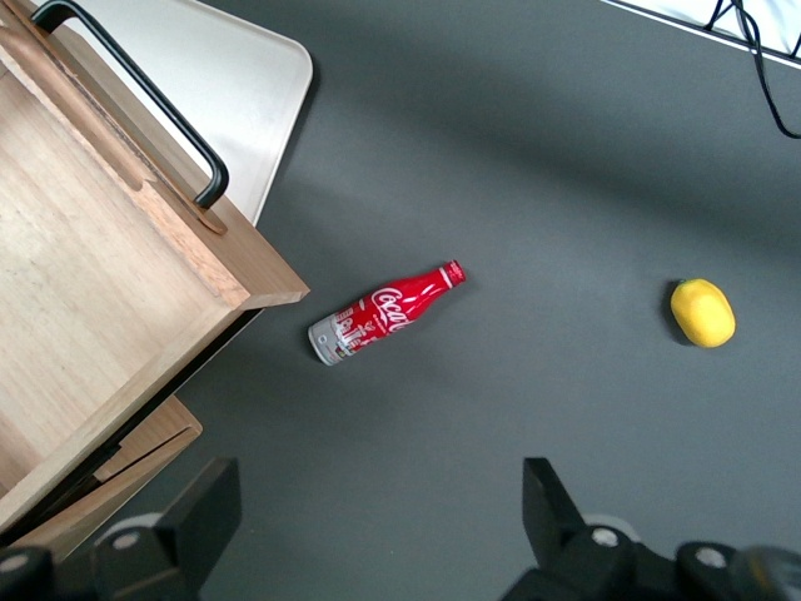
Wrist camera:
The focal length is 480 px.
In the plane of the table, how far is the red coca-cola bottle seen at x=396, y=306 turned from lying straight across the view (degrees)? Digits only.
29
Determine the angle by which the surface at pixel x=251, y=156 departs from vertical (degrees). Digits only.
89
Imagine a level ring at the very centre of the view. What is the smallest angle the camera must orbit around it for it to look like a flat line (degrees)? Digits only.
84
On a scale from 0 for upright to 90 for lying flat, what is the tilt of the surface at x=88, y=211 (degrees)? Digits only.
84
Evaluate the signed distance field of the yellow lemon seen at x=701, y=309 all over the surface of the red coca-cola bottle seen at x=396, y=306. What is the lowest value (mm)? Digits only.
238
